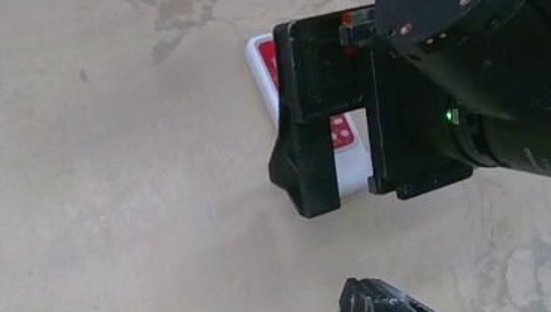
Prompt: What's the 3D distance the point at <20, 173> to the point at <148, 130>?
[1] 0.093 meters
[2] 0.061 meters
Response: [1] 0.093 meters

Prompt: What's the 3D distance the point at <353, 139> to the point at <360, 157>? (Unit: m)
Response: 0.015 meters

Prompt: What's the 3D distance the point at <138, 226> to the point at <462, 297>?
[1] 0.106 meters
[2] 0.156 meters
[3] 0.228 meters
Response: [3] 0.228 meters

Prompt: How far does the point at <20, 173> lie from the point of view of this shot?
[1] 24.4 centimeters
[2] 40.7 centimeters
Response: [2] 40.7 centimeters

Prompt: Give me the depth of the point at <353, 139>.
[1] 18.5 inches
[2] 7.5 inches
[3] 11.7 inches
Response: [1] 18.5 inches

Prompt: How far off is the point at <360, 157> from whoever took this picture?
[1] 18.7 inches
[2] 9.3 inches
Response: [1] 18.7 inches

